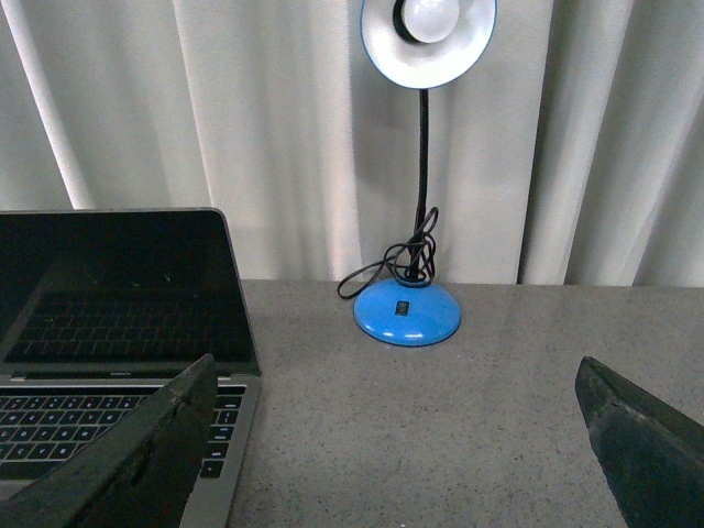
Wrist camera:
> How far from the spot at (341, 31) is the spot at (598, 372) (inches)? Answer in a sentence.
The vector from the spot at (598, 372) to the spot at (341, 31) has a length of 19.1 inches.
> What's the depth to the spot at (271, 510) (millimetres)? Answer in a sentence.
The distance between the lens and the spot at (271, 510) is 351 millimetres.
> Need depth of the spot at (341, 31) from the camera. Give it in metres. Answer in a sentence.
The camera is separated from the spot at (341, 31) by 0.481 metres.
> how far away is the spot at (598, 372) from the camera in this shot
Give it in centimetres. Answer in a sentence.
The distance from the camera to the spot at (598, 372) is 9.2 centimetres.
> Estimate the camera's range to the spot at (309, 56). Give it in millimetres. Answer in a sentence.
From the viewpoint of this photo, the spot at (309, 56) is 511 millimetres away.
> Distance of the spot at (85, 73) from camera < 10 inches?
no
